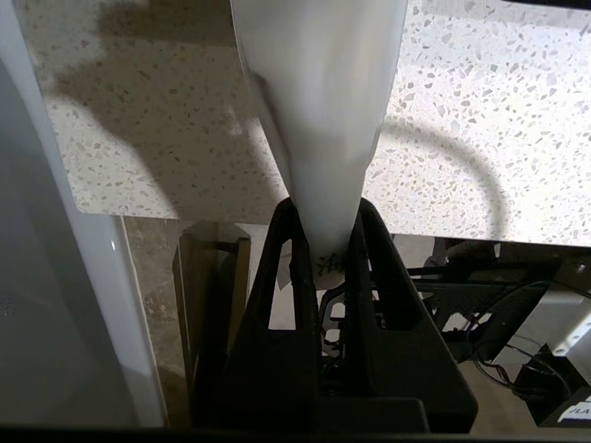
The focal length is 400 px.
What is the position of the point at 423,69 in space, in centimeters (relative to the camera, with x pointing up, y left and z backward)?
(7.5, -6.4, -20.2)

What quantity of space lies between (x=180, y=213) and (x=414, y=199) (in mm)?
149

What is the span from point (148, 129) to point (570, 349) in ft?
1.866

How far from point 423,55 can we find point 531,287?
0.339 m

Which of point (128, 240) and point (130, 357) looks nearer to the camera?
point (128, 240)

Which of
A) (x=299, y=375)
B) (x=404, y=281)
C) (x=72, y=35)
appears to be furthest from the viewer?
(x=72, y=35)

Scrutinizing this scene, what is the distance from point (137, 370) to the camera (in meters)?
0.836

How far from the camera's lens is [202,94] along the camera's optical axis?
0.677 feet

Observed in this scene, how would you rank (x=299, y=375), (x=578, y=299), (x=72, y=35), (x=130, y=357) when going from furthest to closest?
(x=130, y=357)
(x=578, y=299)
(x=72, y=35)
(x=299, y=375)

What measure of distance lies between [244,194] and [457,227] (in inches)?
5.67

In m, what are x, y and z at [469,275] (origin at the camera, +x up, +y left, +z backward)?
(-0.059, -0.189, -0.440)

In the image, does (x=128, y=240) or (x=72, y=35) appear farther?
(x=128, y=240)

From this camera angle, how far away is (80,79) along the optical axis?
0.199 m

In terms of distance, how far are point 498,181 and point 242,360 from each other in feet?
0.729

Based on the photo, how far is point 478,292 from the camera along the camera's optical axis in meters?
0.435

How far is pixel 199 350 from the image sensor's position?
1066 millimetres

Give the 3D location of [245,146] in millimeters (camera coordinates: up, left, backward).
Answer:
(42, 28, -227)

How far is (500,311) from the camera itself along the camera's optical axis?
454 millimetres

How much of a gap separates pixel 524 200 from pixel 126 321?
0.675m

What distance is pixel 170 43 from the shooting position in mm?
190

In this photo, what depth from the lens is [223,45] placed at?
0.191m

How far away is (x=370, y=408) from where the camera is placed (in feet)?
0.210

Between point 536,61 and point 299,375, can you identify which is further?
point 536,61
